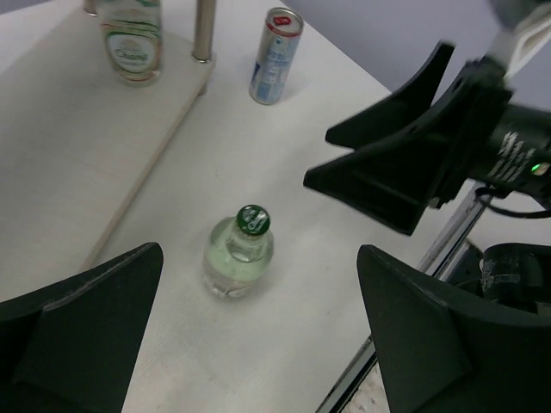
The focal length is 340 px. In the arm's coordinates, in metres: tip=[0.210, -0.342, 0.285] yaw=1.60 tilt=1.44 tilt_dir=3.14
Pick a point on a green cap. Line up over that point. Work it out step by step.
Green cap: at (253, 218)
Spot straight below the gripper: (206, 348)
Error right in the picture ≈ 0.014 m
Error up in the picture ≈ 0.068 m
Picture right, in the arm's axes = (cos(yaw), sin(yaw)) = (cos(1.60), sin(1.60)) = (-0.029, 1.000)
Picture up, in the arm's axes = (-sin(yaw), cos(yaw)) = (-1.000, -0.029)
Move = error right × picture right + error up × picture up = 0.014 × (-0.029, 1.000) + 0.068 × (-1.000, -0.029) = (-0.068, 0.012) m
Target = tip + move = (0.210, -0.342) + (-0.068, 0.012) = (0.142, -0.330) m
Distance to move = √((-0.068)² + 0.012²) = 0.069 m
Lined up before moving (within 0.02 m)? 0.069 ≥ 0.02, so no
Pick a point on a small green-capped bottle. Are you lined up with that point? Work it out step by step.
Small green-capped bottle: at (239, 245)
Spot straight below the gripper: (206, 348)
Error right in the picture ≈ 0.009 m
Error up in the picture ≈ 0.059 m
Picture right, in the arm's axes = (cos(yaw), sin(yaw)) = (cos(1.60), sin(1.60)) = (-0.029, 1.000)
Picture up, in the arm's axes = (-sin(yaw), cos(yaw)) = (-1.000, -0.029)
Move = error right × picture right + error up × picture up = 0.009 × (-0.029, 1.000) + 0.059 × (-1.000, -0.029) = (-0.059, 0.007) m
Target = tip + move = (0.210, -0.342) + (-0.059, 0.007) = (0.151, -0.335) m
Distance to move = √((-0.059)² + 0.007²) = 0.059 m
Lined up (within 0.02 m)? 0.059 ≥ 0.02, so no
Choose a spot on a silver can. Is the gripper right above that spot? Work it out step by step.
Silver can: at (284, 25)
Spot straight below the gripper: (206, 348)
Error right in the picture ≈ 0.046 m
Error up in the picture ≈ 0.369 m
Picture right, in the arm's axes = (cos(yaw), sin(yaw)) = (cos(1.60), sin(1.60)) = (-0.029, 1.000)
Picture up, in the arm's axes = (-sin(yaw), cos(yaw)) = (-1.000, -0.029)
Move = error right × picture right + error up × picture up = 0.046 × (-0.029, 1.000) + 0.369 × (-1.000, -0.029) = (-0.370, 0.035) m
Target = tip + move = (0.210, -0.342) + (-0.370, 0.035) = (-0.160, -0.307) m
Distance to move = √((-0.370)² + 0.035²) = 0.372 m
Lined up (within 0.02 m)? 0.372 ≥ 0.02, so no
